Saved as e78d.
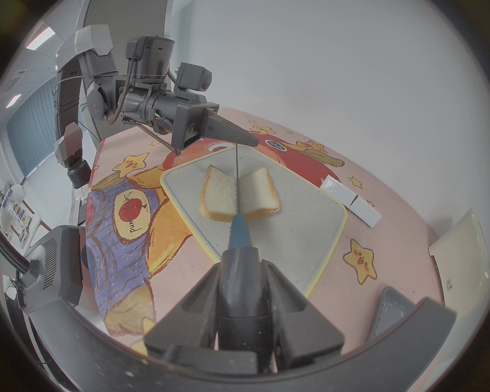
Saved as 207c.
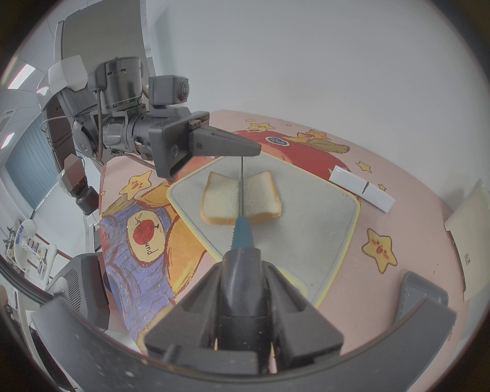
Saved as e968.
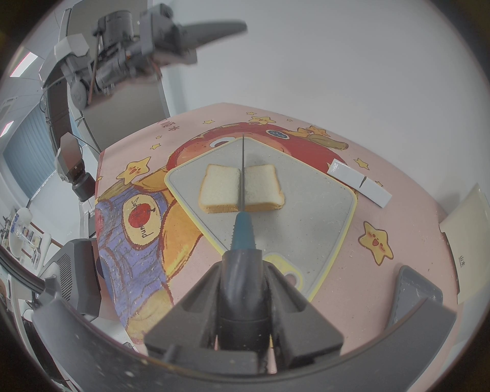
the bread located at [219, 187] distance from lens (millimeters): 169
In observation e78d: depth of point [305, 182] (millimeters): 226
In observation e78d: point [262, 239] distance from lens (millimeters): 146
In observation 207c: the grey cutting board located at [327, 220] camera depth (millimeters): 156
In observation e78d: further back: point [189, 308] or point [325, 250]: point [325, 250]
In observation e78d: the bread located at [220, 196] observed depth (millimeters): 157
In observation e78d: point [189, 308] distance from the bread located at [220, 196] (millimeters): 123
